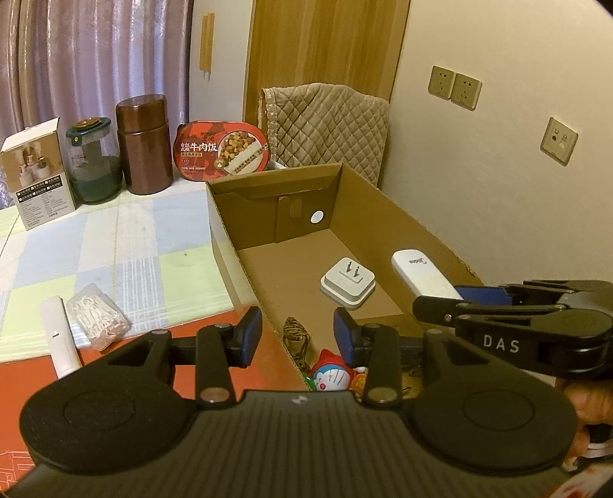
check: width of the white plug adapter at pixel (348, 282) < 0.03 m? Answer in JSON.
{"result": false}
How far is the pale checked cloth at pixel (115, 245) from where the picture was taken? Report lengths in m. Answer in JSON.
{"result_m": 0.407}
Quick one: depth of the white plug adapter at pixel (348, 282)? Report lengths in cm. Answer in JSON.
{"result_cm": 37.4}
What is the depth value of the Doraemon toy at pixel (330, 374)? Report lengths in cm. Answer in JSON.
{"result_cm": 25.6}
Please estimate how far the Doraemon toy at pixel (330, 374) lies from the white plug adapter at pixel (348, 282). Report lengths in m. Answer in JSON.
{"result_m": 0.145}
